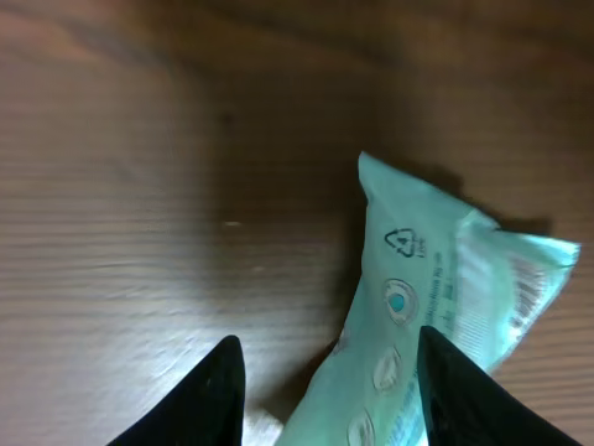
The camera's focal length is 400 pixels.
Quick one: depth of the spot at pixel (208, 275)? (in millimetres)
135
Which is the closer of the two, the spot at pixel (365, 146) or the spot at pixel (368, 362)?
spot at pixel (368, 362)
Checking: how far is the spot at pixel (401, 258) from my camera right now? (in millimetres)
108
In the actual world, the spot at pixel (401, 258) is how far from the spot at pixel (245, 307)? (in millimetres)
57
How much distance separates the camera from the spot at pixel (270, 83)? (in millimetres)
132
